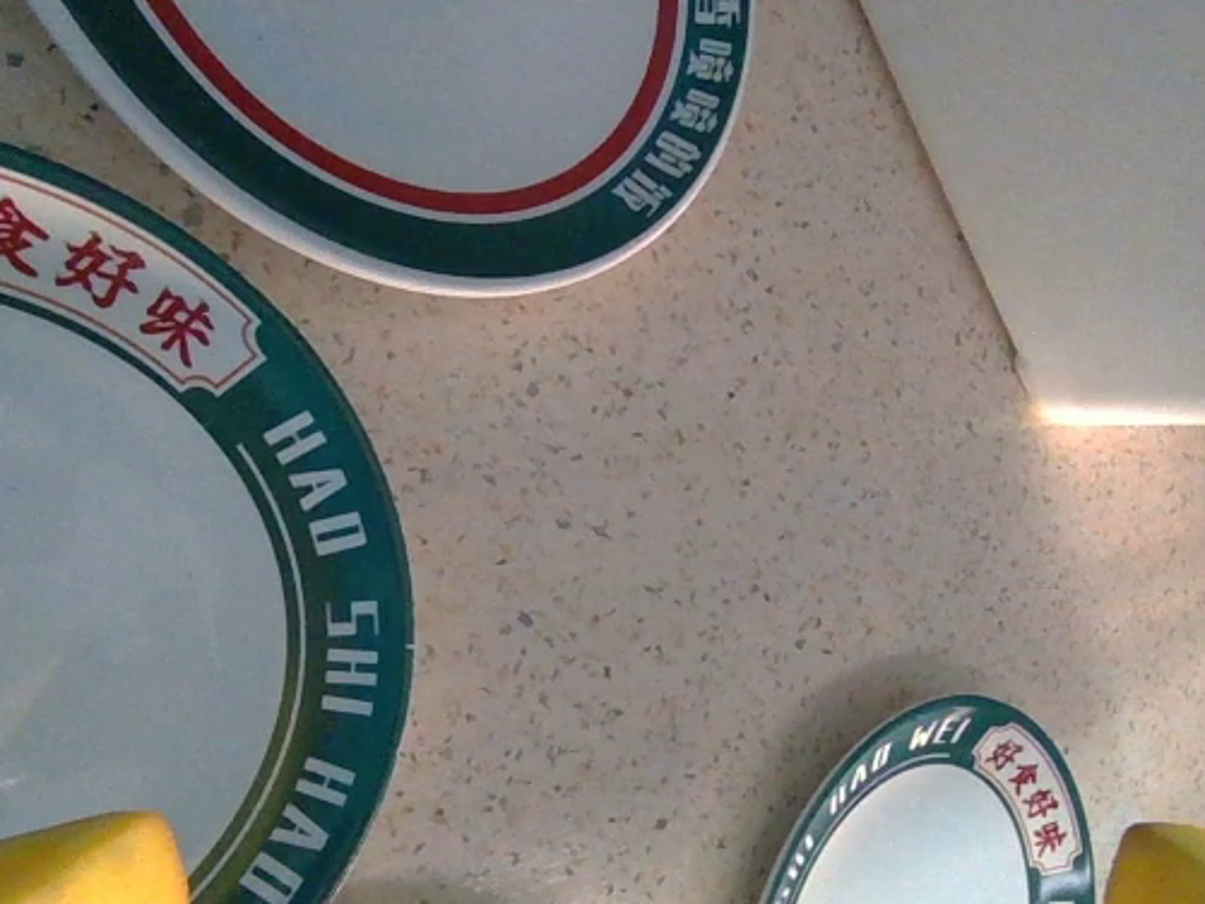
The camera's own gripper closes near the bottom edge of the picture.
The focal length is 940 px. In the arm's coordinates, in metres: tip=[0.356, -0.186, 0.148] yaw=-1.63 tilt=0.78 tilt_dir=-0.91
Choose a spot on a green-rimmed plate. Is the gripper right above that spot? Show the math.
Green-rimmed plate: pixel (78, 628)
Where the gripper would land: (288, 696)
Gap right in the picture ≈ -0.038 m
Gap up in the picture ≈ 0.016 m
Picture right, in the arm's axes = (cos(yaw), sin(yaw)) = (cos(-1.63), sin(-1.63)) = (-0.059, -0.998)
Picture up, in the arm's axes = (-sin(yaw), cos(yaw)) = (0.998, -0.059)
Move = gap right × picture right + gap up × picture up = -0.038 × (-0.059, -0.998) + 0.016 × (0.998, -0.059) = (0.018, 0.037) m
Goal = tip + move = (0.356, -0.186) + (0.018, 0.037) = (0.374, -0.149) m
Length of the move = √(0.018² + 0.037²) = 0.041 m
Lined up (within 0.02 m)? 0.041 ≥ 0.02, so no
